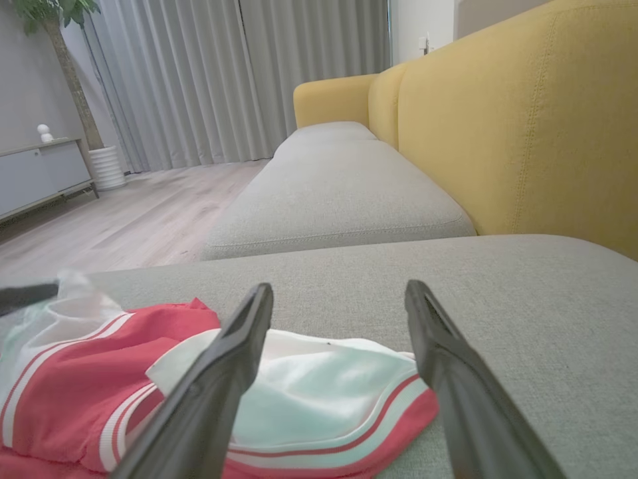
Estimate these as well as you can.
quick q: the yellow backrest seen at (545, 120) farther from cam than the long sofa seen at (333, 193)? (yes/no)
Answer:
No.
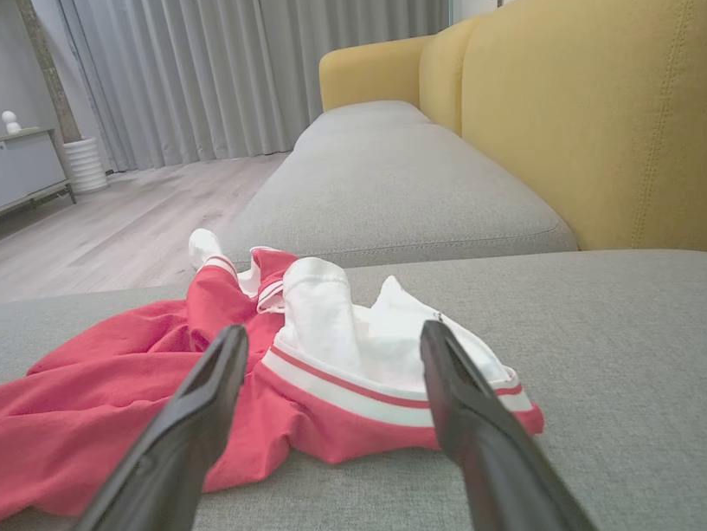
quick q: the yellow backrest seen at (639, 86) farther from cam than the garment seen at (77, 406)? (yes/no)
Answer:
Yes.
